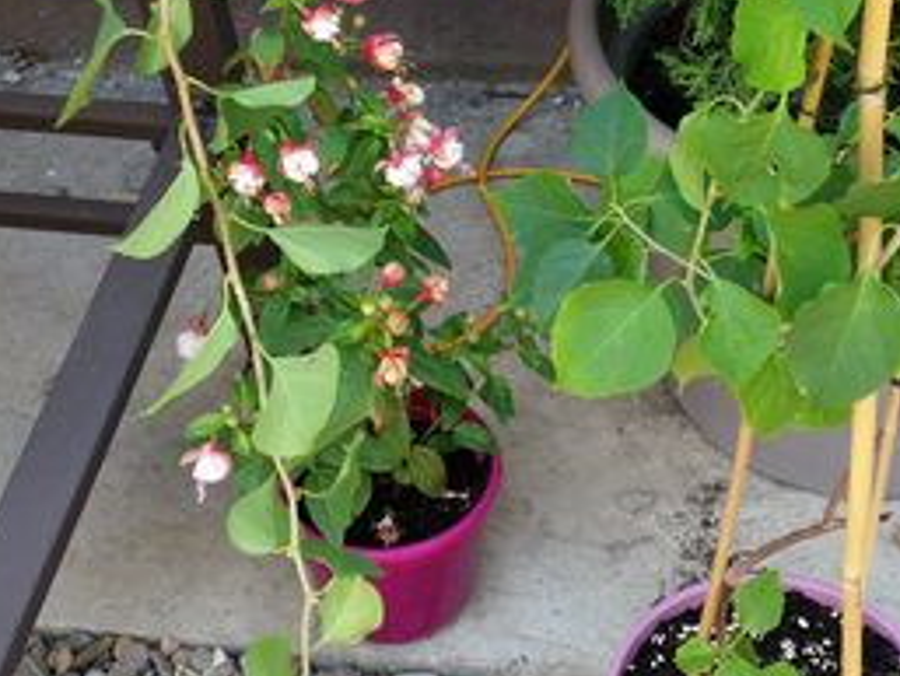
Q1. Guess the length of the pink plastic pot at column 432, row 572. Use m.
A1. 0.14

